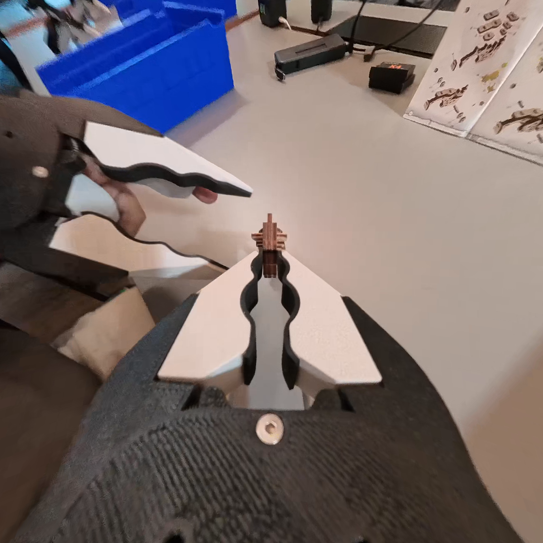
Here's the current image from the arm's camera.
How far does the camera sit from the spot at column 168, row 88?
Close to 376 millimetres.
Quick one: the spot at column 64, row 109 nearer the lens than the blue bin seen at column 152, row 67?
Yes.
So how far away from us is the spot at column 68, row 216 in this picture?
Close to 132 millimetres.
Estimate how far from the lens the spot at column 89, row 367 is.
Depth: 285 millimetres.
